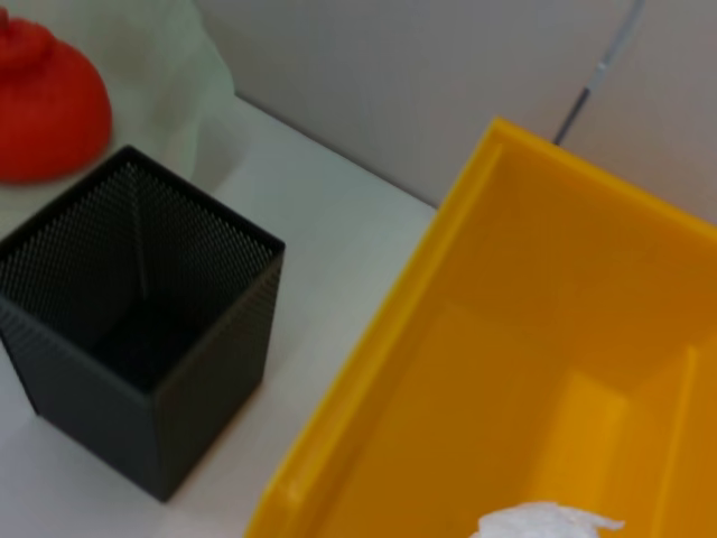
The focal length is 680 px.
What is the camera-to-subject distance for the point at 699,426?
28.9 cm

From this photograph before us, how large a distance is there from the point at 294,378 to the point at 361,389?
0.105 meters

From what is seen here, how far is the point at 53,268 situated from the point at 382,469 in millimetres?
165

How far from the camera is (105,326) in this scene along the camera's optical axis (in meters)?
0.308

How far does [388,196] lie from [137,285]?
164 millimetres

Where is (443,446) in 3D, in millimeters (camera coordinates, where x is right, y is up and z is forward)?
(37, -84, 324)

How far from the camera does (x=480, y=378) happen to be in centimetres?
35.0

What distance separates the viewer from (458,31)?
32.9 centimetres

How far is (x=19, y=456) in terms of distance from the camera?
0.285m

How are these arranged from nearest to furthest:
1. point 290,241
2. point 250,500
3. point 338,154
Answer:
point 250,500 → point 290,241 → point 338,154

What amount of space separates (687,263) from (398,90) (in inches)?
6.68

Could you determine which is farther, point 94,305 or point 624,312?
point 624,312

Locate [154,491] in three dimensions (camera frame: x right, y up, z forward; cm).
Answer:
(-8.6, -9.0, 27.8)

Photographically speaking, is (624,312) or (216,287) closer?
(216,287)

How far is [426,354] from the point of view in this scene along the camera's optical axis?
1.151 ft

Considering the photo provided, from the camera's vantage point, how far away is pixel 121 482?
0.286 meters

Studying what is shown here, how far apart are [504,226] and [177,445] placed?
0.180 metres

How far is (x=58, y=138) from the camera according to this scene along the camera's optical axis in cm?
34.2

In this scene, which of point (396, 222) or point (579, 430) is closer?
point (579, 430)

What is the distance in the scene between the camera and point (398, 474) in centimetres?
31.2

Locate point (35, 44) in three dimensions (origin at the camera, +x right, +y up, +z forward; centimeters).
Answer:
(-15.7, 10.7, 32.4)

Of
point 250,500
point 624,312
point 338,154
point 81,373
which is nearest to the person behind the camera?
point 81,373

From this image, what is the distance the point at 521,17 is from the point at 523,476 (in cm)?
21.3
